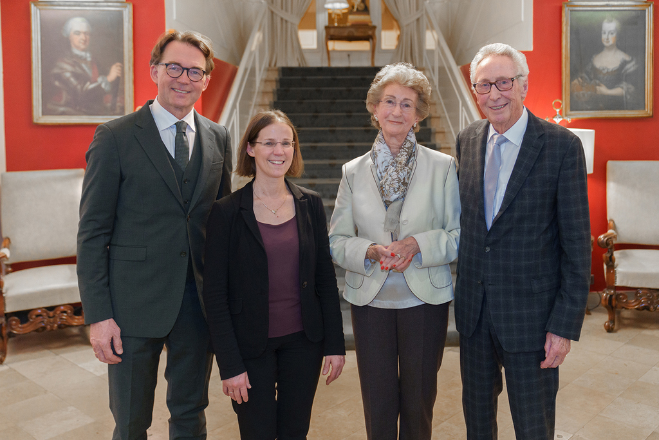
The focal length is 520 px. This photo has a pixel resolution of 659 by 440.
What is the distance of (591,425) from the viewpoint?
275cm

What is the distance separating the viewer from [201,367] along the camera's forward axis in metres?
1.92

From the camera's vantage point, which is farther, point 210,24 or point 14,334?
point 210,24

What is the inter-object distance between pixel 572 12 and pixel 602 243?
86.0 inches

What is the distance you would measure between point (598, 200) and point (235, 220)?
4.42m

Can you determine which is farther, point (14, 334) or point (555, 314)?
point (14, 334)

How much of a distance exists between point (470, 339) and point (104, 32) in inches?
164

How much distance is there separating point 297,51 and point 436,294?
7422 mm

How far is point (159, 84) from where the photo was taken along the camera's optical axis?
1.81m

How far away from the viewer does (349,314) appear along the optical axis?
14.0 ft

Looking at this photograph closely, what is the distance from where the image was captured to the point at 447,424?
278cm

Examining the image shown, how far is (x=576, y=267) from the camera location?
1.68m

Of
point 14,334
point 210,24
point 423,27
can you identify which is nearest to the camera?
point 14,334

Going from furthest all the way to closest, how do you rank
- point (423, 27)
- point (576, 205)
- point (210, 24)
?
point (423, 27) → point (210, 24) → point (576, 205)

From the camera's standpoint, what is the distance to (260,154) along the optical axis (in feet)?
5.68

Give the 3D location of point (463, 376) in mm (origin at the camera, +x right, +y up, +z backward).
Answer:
(501, -586, -1938)

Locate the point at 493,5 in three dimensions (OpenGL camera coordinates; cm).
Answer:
(183, 239, -576)

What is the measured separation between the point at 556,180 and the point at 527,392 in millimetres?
720

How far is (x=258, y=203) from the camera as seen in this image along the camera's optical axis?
1767 mm

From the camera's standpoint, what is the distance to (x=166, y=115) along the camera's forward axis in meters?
1.83

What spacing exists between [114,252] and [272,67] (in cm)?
643

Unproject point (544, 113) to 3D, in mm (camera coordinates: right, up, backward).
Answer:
(2064, 1024, -4957)

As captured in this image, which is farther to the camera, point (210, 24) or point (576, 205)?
point (210, 24)
